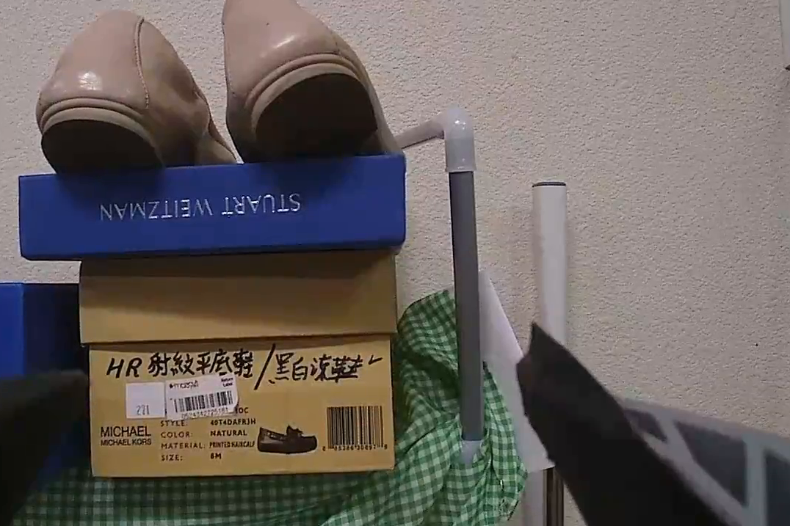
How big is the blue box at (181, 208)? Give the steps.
True size ≈ 16.6 cm
Endpoints: (18, 214), (405, 200)
Size in the image = √((405 - 18)² + (214 - 200)²) = 387 px
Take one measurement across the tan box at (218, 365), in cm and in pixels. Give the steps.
True size ≈ 13.9 cm
Endpoints: (88, 370), (390, 360)
Size in the image = √((390 - 88)² + (370 - 360)²) = 302 px
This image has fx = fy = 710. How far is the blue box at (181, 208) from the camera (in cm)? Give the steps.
Distance from the camera = focal length · true size / size in the image = 710 · 16.6 / 387 = 30.5 cm
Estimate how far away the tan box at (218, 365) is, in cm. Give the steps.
Distance from the camera = focal length · true size / size in the image = 710 · 13.9 / 302 = 32.7 cm
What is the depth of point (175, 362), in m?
0.324
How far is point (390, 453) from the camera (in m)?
0.320
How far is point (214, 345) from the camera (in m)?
0.324
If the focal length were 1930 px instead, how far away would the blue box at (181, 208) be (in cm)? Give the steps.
Distance from the camera = focal length · true size / size in the image = 1930 · 16.6 / 387 = 82.8 cm
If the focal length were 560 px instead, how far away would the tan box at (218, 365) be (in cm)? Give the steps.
Distance from the camera = focal length · true size / size in the image = 560 · 13.9 / 302 = 25.8 cm
